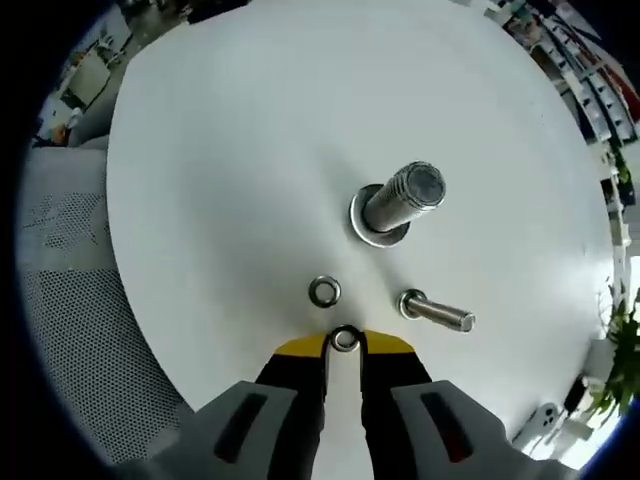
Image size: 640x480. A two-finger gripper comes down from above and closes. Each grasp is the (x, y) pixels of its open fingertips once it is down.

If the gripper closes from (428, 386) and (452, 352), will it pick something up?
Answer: No

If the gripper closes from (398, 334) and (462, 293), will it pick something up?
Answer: Yes

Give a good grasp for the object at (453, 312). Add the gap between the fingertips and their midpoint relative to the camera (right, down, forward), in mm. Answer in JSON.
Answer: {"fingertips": [[425, 340], [446, 284]], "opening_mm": 32, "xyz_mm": [54, 38, 100]}

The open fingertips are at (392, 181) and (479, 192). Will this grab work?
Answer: No

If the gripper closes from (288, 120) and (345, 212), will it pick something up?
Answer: No

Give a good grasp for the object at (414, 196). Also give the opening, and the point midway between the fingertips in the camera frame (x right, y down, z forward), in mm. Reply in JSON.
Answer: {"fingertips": [[360, 156], [423, 257]], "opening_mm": 58, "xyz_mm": [27, -17, 97]}

